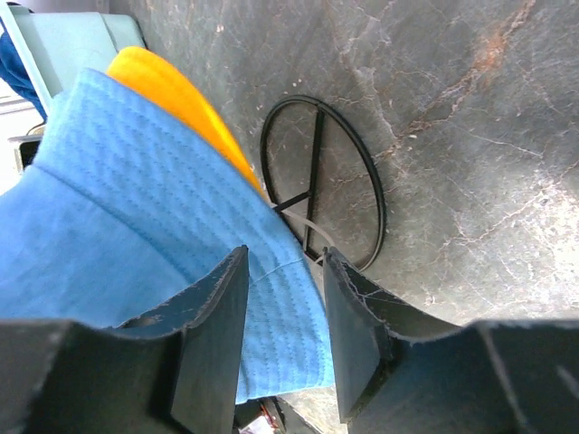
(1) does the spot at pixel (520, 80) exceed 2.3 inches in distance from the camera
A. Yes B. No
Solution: A
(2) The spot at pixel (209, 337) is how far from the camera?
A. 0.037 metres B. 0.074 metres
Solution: B
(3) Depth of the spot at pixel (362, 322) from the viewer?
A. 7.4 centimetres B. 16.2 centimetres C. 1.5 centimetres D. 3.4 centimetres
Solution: A
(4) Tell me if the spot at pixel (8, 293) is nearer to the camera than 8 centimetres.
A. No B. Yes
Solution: A
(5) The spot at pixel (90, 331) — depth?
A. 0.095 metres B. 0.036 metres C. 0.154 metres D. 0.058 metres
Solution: B
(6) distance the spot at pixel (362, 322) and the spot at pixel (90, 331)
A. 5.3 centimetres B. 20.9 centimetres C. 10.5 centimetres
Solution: A
